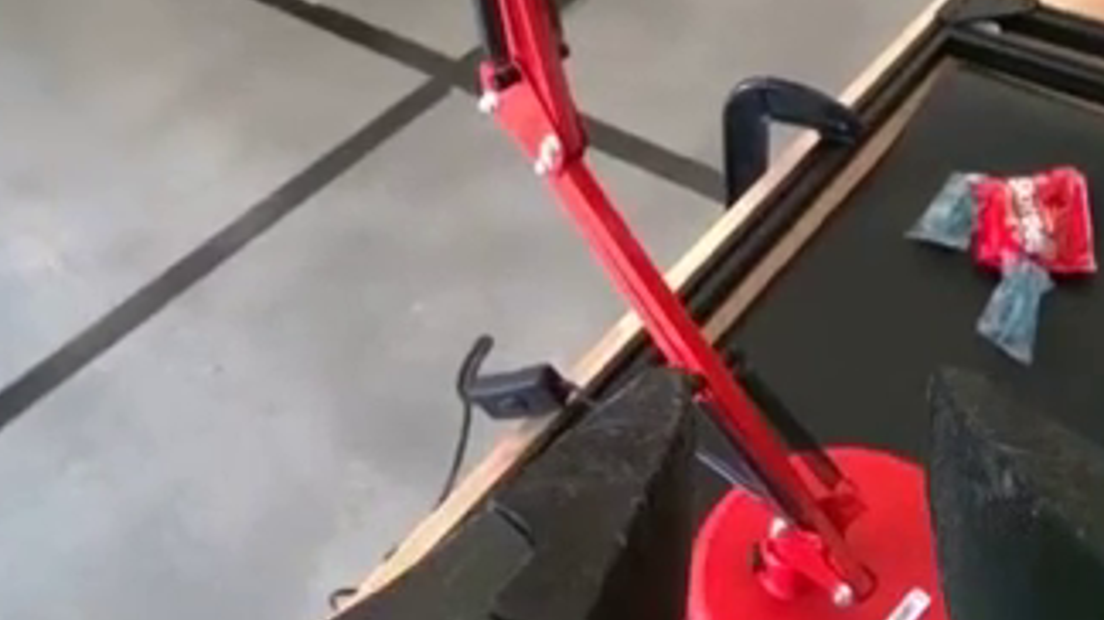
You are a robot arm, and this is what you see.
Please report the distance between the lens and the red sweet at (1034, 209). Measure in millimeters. Depth: 684 mm.
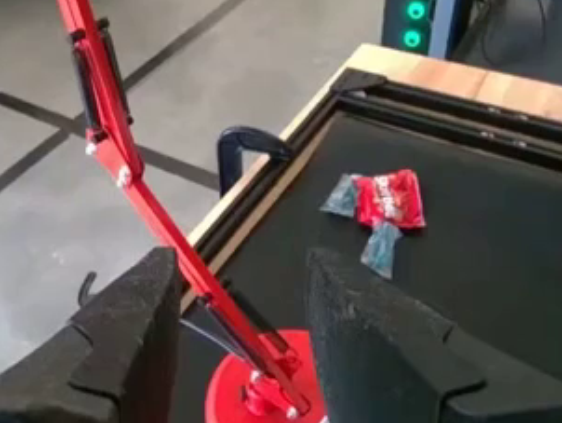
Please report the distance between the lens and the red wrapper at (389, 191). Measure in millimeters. Depth: 683 mm.
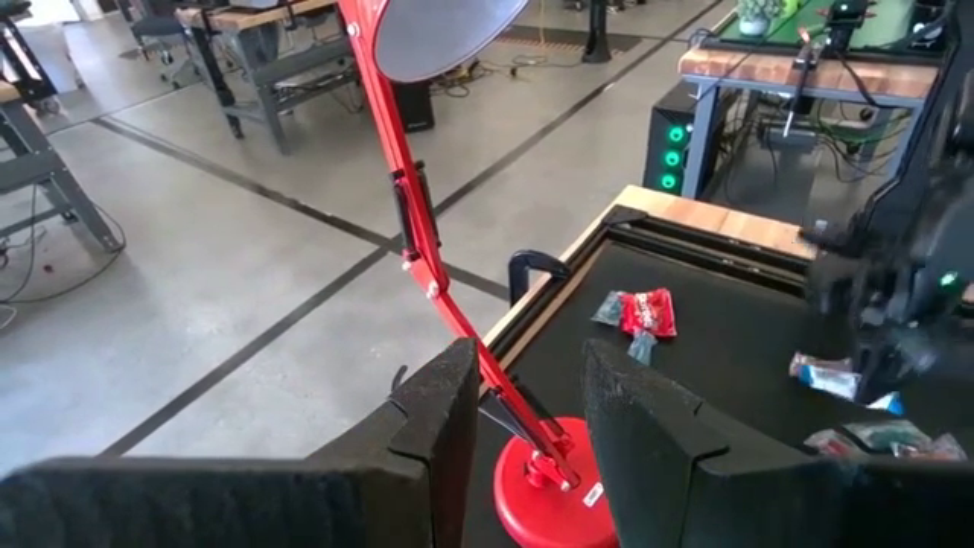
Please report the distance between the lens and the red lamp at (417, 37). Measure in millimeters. Depth: 284 mm.
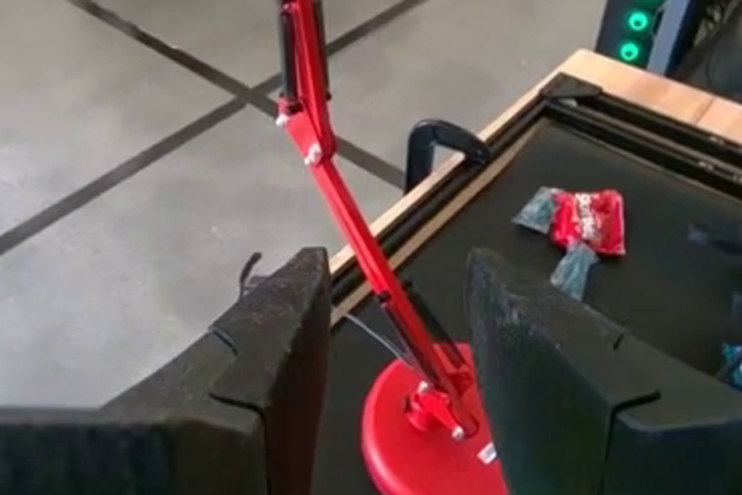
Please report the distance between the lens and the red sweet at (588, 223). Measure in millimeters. Depth: 660 mm.
